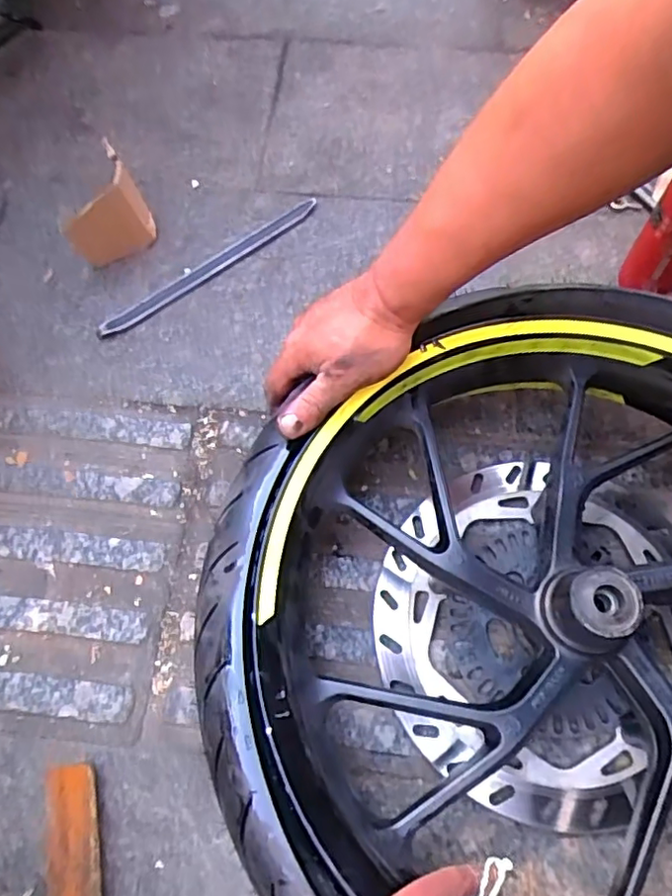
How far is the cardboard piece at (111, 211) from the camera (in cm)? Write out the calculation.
Edge pixels: (102, 140), (157, 236)
True span ≈ 12.4 cm
Span in pixels = √((157 - 102)² + (236 - 140)²) = 111 px
Focal length ≈ 590 px
Depth = focal length · true span / span in pixels = 590 · 12.4 / 111 = 65.9 cm
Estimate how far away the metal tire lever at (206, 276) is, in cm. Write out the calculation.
Edge pixels: (98, 337), (317, 204)
True span ≈ 28.5 cm
Span in pixels = √((317 - 98)² + (337 - 204)²) = 256 px
Depth = focal length · true span / span in pixels = 590 · 28.5 / 256 = 65.7 cm
